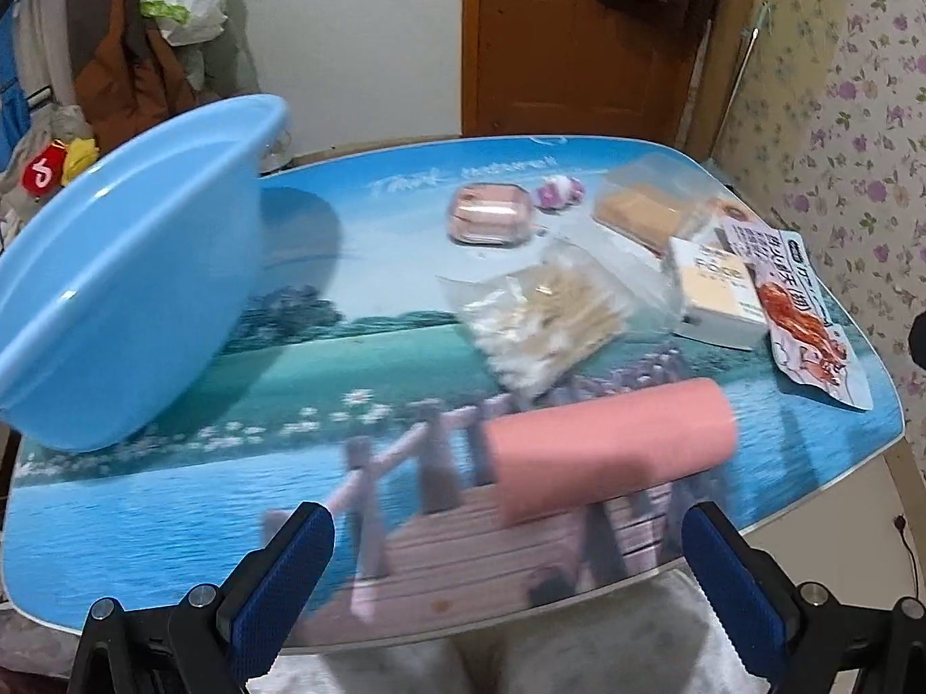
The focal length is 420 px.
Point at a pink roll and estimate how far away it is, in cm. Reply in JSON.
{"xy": [559, 458], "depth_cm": 12.4}
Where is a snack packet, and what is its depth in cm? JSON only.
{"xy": [811, 351], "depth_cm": 17.9}
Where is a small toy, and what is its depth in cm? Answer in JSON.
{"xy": [559, 192], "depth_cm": 24.4}
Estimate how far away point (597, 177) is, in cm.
29.7
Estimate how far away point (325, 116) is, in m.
1.20
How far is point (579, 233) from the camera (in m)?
0.24
